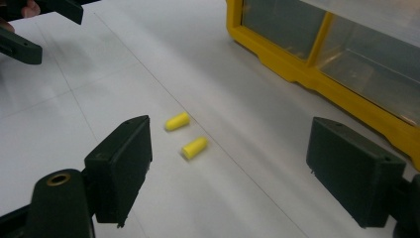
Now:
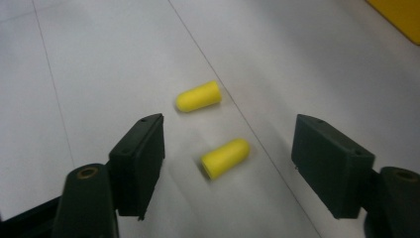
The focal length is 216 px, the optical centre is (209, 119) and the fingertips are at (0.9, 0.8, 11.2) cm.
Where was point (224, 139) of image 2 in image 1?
[193, 138]
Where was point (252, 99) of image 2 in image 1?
[206, 119]
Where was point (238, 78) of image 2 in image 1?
[198, 110]
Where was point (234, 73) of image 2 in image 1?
[195, 108]
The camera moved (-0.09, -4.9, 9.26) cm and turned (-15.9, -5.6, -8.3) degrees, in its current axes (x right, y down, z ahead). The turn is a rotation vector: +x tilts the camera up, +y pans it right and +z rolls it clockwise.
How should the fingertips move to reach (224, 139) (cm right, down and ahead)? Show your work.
In image 1: (193, 138)
Lens distortion: small
With the camera's turn undone = (193, 138) rotated by (15.9, 5.6, 8.3) degrees = (216, 77)
Disparity in y = 77 − 139 = -62 px
Pixels from centre = 77 − 119 = -42 px
Depth = (focal length × move down − pixels from centre × move ahead) ÷ disparity = (216 × (-4.9) − (-42) × 9.26) ÷ (-62) = (-1058.4 − (-388.92)) ÷ (-62) = -669.48 ÷ (-62) = 10.8 cm
Right of the camera = (x − centre x) × depth ÷ focal length = (224 − 209) × 10.8 ÷ 216 = 0.8 cm
Down from the camera = (y − centre y) × depth ÷ focal length = (139 − 119) × 10.8 ÷ 216 = 1.0 cm
Offset = (right, down, depth) − fingertips = (0.8, 1.0, 10.8) − (0.9, 0.8, 11.2) = (-0.1, 0.2, -0.4) cm
Between the fingers? yes
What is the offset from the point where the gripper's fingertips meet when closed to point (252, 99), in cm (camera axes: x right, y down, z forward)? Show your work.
In image 1: (206, 119)
Lens distortion: small
With the camera's turn undone = (206, 119) rotated by (15.9, 5.6, 8.3) degrees = (232, 59)
Disparity in y = 59 − 99 = -40 px
Pixels from centre = 59 − 119 = -60 px
Depth = (focal length × move down − pixels from centre × move ahead) ÷ disparity = (216 × (-4.9) − (-60) × 9.26) ÷ (-40) = (-1058.4 − (-555.6)) ÷ (-40) = -502.8 ÷ (-40) = 12.6 cm
Right of the camera = (x − centre x) × depth ÷ focal length = (252 − 209) × 12.6 ÷ 216 = 2.5 cm
Down from the camera = (y − centre y) × depth ÷ focal length = (99 − 119) × 12.6 ÷ 216 = -1.2 cm
Offset = (right, down, depth) − fingertips = (2.5, -1.2, 12.6) − (0.9, 0.8, 11.2) = (1.6, -2.0, 1.4) cm
Between the fingers? no
